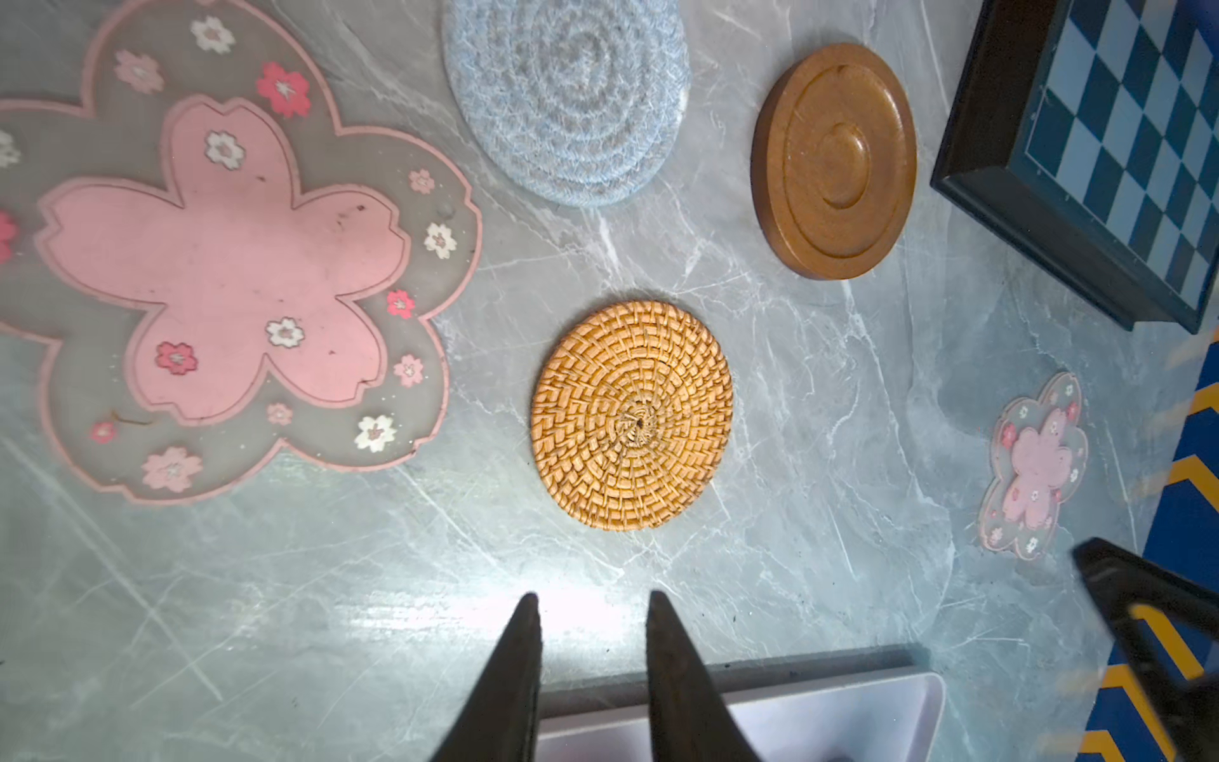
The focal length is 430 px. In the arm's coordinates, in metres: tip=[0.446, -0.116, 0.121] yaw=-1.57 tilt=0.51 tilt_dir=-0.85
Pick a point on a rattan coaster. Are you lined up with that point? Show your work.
Rattan coaster: pixel (632, 398)
Spot straight below the gripper: (506, 463)
Offset right in the picture ≈ 0.059 m
Offset up in the picture ≈ 0.024 m
Picture right, in the arm's axes = (cos(yaw), sin(yaw)) = (cos(-1.57), sin(-1.57)) = (0.001, -1.000)
Picture up, in the arm's axes = (-sin(yaw), cos(yaw)) = (1.000, 0.001)
Move = offset right * picture right + offset up * picture up = 0.059 * (0.001, -1.000) + 0.024 * (1.000, 0.001) = (0.024, -0.059) m
New position = tip + move = (0.446, -0.116) + (0.024, -0.059) = (0.470, -0.175) m
Distance to move = sqrt(0.024^2 + (-0.059)^2) = 0.064 m
Lined up (within 0.02 m)? 0.064 >= 0.02, so no
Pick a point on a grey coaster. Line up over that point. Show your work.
Grey coaster: pixel (569, 75)
Spot straight below the gripper: (506, 463)
Offset right in the picture ≈ 0.028 m
Offset up in the picture ≈ 0.151 m
Picture right, in the arm's axes = (cos(yaw), sin(yaw)) = (cos(-1.57), sin(-1.57)) = (0.001, -1.000)
Picture up, in the arm's axes = (-sin(yaw), cos(yaw)) = (1.000, 0.001)
Move = offset right * picture right + offset up * picture up = 0.028 * (0.001, -1.000) + 0.151 * (1.000, 0.001) = (0.151, -0.028) m
New position = tip + move = (0.446, -0.116) + (0.151, -0.028) = (0.597, -0.144) m
Distance to move = sqrt(0.151^2 + (-0.028)^2) = 0.154 m
Lined up before moving (within 0.02 m)? 0.154 >= 0.02, so no
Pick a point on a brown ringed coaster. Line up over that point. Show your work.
Brown ringed coaster: pixel (835, 162)
Spot straight below the gripper: (506, 463)
Offset right in the picture ≈ 0.177 m
Offset up in the picture ≈ 0.136 m
Picture right, in the arm's axes = (cos(yaw), sin(yaw)) = (cos(-1.57), sin(-1.57)) = (0.001, -1.000)
Picture up, in the arm's axes = (-sin(yaw), cos(yaw)) = (1.000, 0.001)
Move = offset right * picture right + offset up * picture up = 0.177 * (0.001, -1.000) + 0.136 * (1.000, 0.001) = (0.136, -0.177) m
New position = tip + move = (0.446, -0.116) + (0.136, -0.177) = (0.582, -0.293) m
Distance to move = sqrt(0.136^2 + (-0.177)^2) = 0.223 m
Lined up before moving (within 0.02 m)? 0.223 >= 0.02, so no
